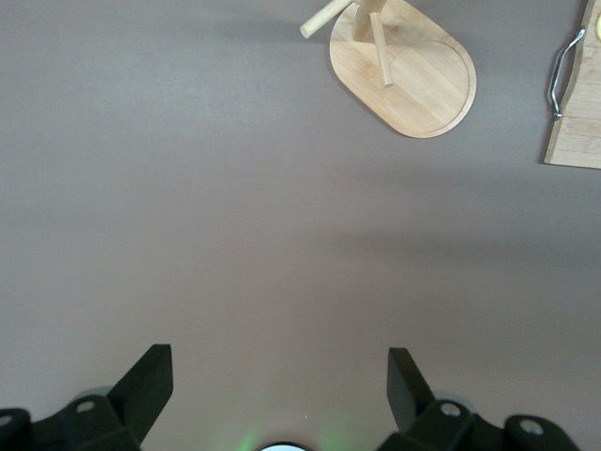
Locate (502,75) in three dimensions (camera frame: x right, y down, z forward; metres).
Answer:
(0.282, -0.210, 0.506)

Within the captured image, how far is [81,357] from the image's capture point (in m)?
0.651

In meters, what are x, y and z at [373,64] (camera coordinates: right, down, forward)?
(0.101, -0.220, 0.502)

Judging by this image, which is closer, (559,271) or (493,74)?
(493,74)

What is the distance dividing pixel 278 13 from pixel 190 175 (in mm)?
260

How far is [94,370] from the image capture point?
25.85 inches

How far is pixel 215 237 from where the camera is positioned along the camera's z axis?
58.3cm

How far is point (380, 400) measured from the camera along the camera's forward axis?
647 mm

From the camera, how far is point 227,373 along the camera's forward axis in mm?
647

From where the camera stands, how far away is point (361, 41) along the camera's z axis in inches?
19.25

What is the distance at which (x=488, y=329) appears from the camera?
1.979 ft

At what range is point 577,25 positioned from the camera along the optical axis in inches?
19.18

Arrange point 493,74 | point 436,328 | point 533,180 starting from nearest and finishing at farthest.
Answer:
point 493,74, point 533,180, point 436,328

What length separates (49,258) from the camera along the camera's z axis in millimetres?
605

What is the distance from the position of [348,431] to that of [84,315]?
51.4 centimetres

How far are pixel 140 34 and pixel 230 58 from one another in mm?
129

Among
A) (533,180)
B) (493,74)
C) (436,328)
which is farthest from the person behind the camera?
(436,328)

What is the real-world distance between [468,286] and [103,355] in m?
0.639

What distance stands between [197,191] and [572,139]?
21.62 inches

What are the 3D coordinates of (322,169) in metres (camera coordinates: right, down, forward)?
(0.033, -0.083, 0.550)

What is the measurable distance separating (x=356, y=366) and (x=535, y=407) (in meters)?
0.329

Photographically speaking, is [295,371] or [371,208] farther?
[295,371]

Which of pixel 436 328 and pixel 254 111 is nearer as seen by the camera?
pixel 254 111
